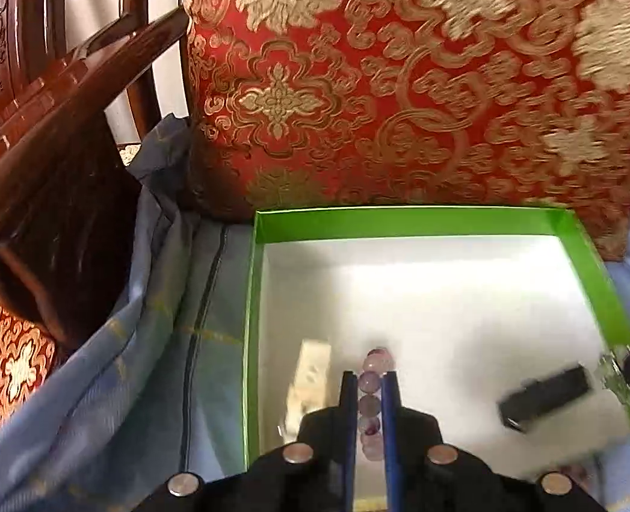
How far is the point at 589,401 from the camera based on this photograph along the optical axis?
0.194 m

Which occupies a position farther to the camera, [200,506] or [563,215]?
[563,215]

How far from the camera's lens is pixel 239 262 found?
288 mm

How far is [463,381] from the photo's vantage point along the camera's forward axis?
0.216 m

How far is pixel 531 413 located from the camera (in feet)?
0.585

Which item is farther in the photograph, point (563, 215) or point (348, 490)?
point (563, 215)

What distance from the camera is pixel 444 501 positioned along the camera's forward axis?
6.3 centimetres

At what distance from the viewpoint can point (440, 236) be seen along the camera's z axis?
27.0 cm

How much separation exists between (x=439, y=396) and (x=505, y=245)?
5.43 inches

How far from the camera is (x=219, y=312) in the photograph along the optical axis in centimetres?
26.2

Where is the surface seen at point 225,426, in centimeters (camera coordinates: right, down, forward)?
(-6.0, 10.6, 21.3)

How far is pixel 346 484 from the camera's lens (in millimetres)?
71

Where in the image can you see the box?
[427, 292]

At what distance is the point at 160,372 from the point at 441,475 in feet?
0.727

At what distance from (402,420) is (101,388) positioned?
149 millimetres

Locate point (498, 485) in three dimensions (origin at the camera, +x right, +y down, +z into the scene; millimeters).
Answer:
(37, 47, 58)

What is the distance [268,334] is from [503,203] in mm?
192

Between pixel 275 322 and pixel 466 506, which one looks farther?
pixel 275 322
